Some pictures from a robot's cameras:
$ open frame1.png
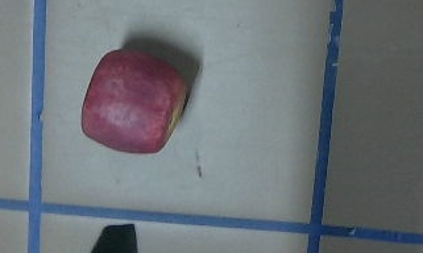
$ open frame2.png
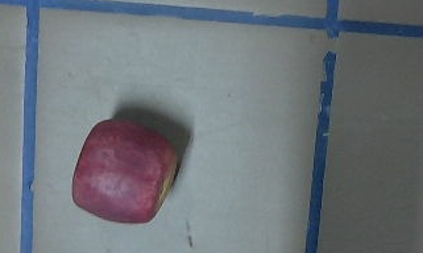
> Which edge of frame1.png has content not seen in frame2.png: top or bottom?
bottom
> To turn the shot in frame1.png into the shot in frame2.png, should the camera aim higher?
yes
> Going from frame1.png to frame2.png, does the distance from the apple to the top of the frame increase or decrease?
increase
